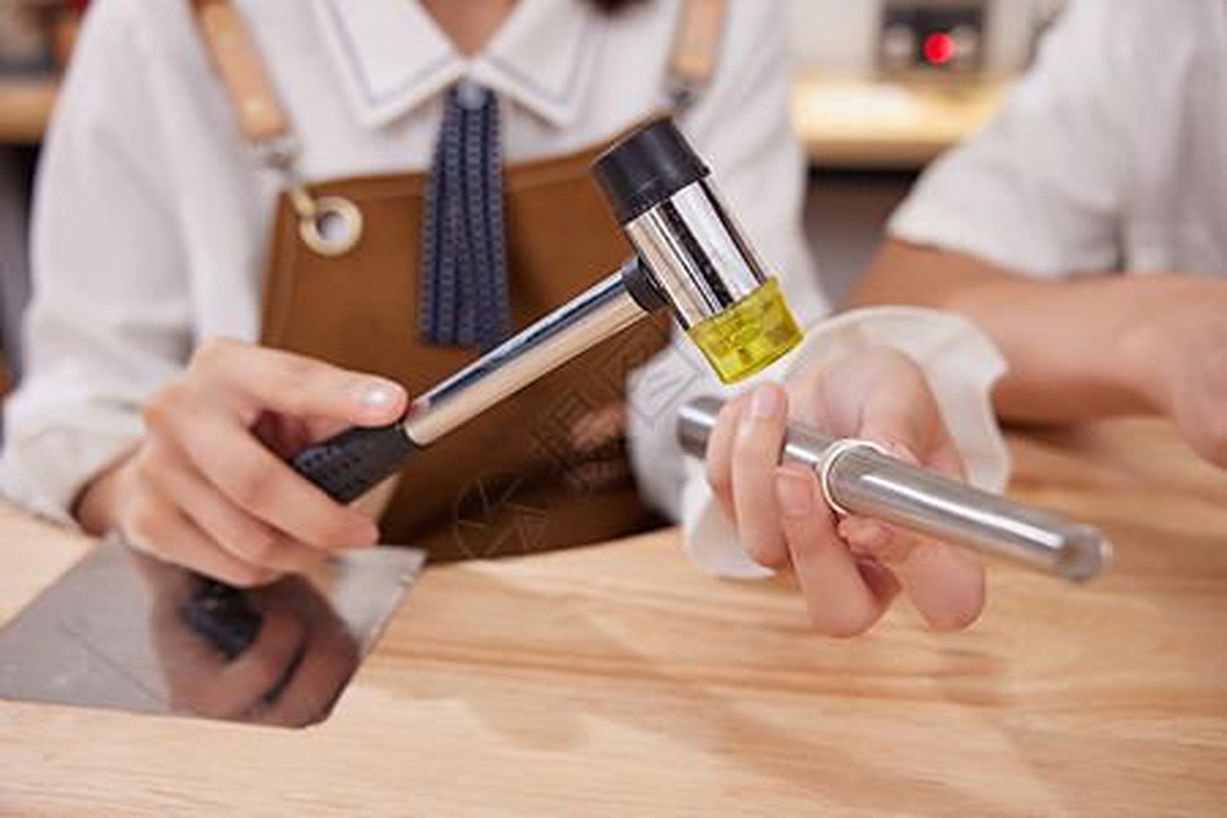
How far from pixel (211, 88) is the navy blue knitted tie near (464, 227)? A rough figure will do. The distance is about 20 cm.
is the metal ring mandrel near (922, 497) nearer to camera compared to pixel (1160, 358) yes
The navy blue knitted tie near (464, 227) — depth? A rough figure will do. Its depth is about 107 cm.
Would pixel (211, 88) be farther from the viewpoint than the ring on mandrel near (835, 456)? yes
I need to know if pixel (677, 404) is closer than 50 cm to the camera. no
